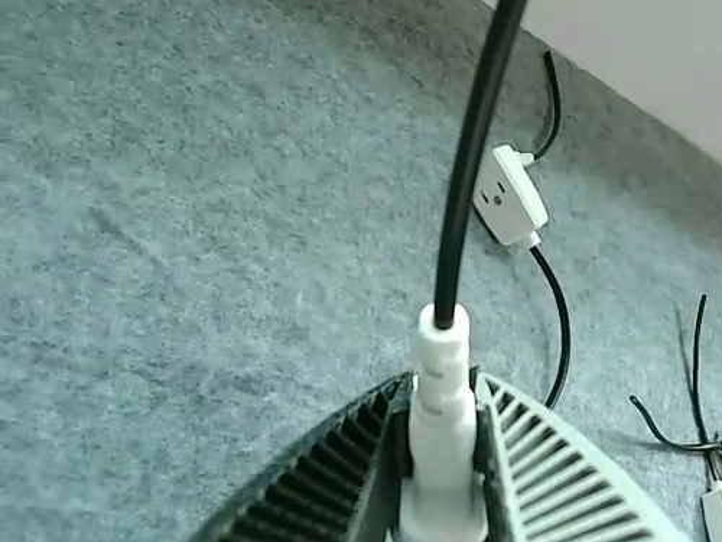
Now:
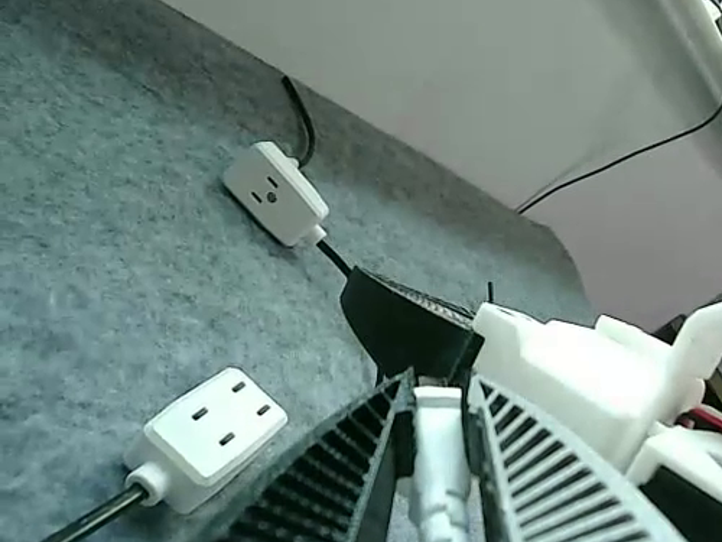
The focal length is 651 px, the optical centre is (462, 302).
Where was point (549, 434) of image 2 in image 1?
on the gripper
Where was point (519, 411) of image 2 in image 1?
on the gripper
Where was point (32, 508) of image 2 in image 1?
hidden
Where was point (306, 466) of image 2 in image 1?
on the gripper
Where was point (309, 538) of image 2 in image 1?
on the gripper
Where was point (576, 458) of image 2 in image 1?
on the gripper
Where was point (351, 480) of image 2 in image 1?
on the gripper
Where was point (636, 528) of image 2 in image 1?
on the gripper
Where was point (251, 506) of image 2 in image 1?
on the gripper
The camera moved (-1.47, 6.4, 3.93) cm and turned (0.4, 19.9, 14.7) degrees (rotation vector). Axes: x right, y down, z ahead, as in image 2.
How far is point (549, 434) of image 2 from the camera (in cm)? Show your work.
Match in image 1: it moves with the camera, so can't triangulate
Depth by eye ~ 11.0 cm
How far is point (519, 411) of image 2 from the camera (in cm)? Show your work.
Match in image 1: it moves with the camera, so can't triangulate
Depth by eye ~ 11.8 cm
